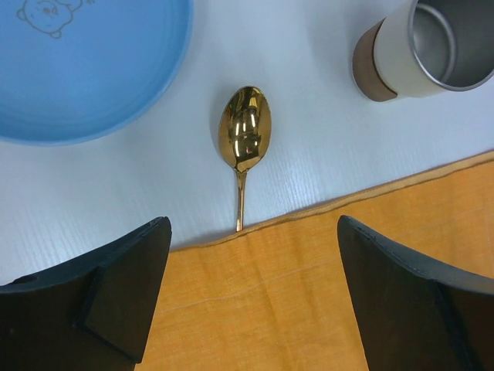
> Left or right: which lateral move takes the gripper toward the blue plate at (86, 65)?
left
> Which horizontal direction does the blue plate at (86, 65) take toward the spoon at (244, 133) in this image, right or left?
right
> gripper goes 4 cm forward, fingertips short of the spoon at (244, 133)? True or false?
true
